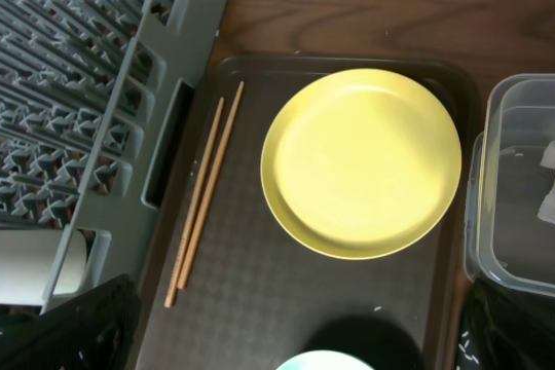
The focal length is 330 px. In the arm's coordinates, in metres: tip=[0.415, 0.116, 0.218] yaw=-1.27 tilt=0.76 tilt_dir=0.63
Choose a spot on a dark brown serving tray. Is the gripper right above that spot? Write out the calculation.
Dark brown serving tray: at (268, 291)
Spot straight below the gripper: (372, 287)
Offset right in the picture ~ -0.100 m
Offset up in the picture ~ -0.005 m
Picture right, in the arm's axes = (cos(yaw), sin(yaw)) = (cos(-1.27), sin(-1.27)) = (0.296, -0.955)
Picture up, in the arm's axes = (-sin(yaw), cos(yaw)) = (0.955, 0.296)
Move = offset right * picture right + offset up * picture up = -0.100 * (0.296, -0.955) + (-0.005) * (0.955, 0.296) = (-0.034, 0.094) m
New position = tip + move = (0.415, 0.116) + (-0.034, 0.094) = (0.381, 0.210) m
Distance to move = sqrt((-0.034)**2 + 0.094**2) = 0.100 m
Lined up (within 0.02 m)? 0.100 >= 0.02, so no
